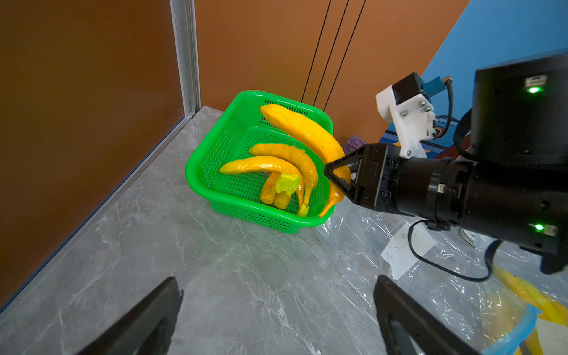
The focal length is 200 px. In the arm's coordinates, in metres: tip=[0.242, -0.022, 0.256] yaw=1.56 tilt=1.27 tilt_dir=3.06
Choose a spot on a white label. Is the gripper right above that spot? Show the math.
White label: pixel (397, 254)
Where the gripper would land: (236, 353)
Offset right in the image: about 0.287 m
Offset up in the image: about 0.139 m
Image right, in the arm's axes = (cos(yaw), sin(yaw)) = (cos(1.56), sin(1.56)) = (0.011, 1.000)
Image up, in the arm's axes = (-sin(yaw), cos(yaw)) = (-1.000, 0.011)
Move = offset right * image right + offset up * image up = 0.287 * (0.011, 1.000) + 0.139 * (-1.000, 0.011) = (-0.136, 0.289) m
New position = tip + move = (0.242, -0.022) + (-0.136, 0.289) = (0.106, 0.267) m
Length of the move = sqrt((-0.136)^2 + 0.289^2) = 0.319 m
Lined up (within 0.02 m)? 0.319 >= 0.02, so no
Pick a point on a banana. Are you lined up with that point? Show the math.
Banana: pixel (293, 122)
Where the gripper would land: (236, 353)
Offset right in the image: about 0.035 m
Offset up in the image: about 0.231 m
Image right, in the arm's axes = (cos(yaw), sin(yaw)) = (cos(1.56), sin(1.56)) = (0.011, 1.000)
Image up, in the arm's axes = (-sin(yaw), cos(yaw)) = (-1.000, 0.011)
Move = offset right * image right + offset up * image up = 0.035 * (0.011, 1.000) + 0.231 * (-1.000, 0.011) = (-0.231, 0.038) m
New position = tip + move = (0.242, -0.022) + (-0.231, 0.038) = (0.011, 0.016) m
Length of the move = sqrt((-0.231)^2 + 0.038^2) = 0.234 m
Lined up (within 0.02 m)? 0.234 >= 0.02, so no
